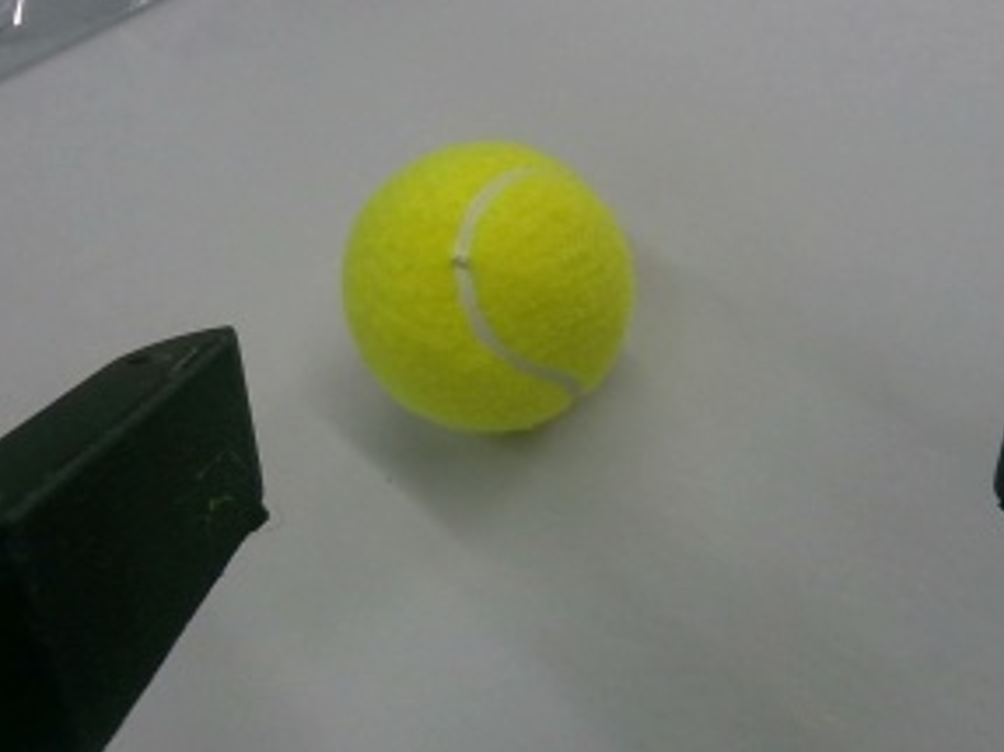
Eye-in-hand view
the fuzzy yellow-green tennis ball width, estimated	6 cm.
